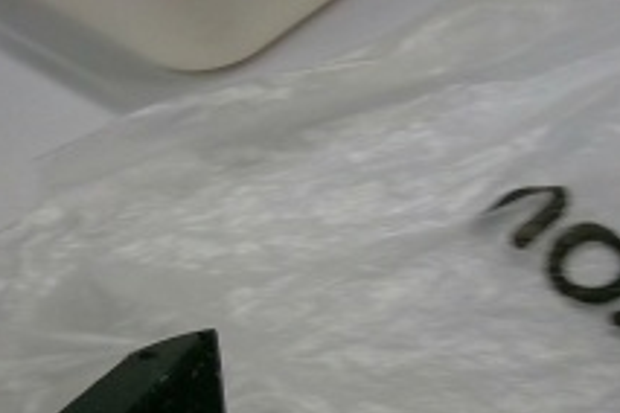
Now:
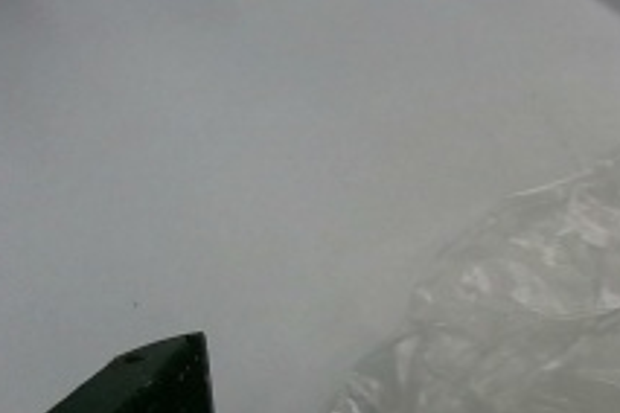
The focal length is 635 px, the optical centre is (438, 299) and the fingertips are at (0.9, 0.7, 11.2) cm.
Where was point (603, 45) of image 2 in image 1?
[65, 121]
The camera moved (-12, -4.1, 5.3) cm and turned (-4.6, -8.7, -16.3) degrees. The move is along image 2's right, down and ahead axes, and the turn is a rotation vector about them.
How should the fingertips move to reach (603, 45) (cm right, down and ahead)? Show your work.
In image 1: (65, 121)
Lens distortion: small
Without the rotation = (65, 121) rotated by (4.6, 8.7, 16.3) degrees = (242, -3)
Parallax in x = 242 - 603 = -361 px
Pixels from centre = 242 - 438 = -196 px
Depth = (focal length * move right - pixels from centre * move ahead) / parallax = (635 * (-12) - (-196) * 5.3) / (-361) = (-7620 - (-1038.8)) / (-361) = -6581.2 / (-361) = 18.2 cm
Right of the camera = (x - centre x) * depth / focal length = (603 - 438) * 18.2 / 635 = 4.7 cm
Down from the camera = (y - centre y) * depth / focal length = (45 - 299) * 18.2 / 635 = -7.3 cm
From the fingertips = (right, down, depth) - fingertips = (4.7, -7.3, 18.2) - (0.9, 0.7, 11.2) = (3.8, -8.0, 7.0) cm
Between the fingers? no
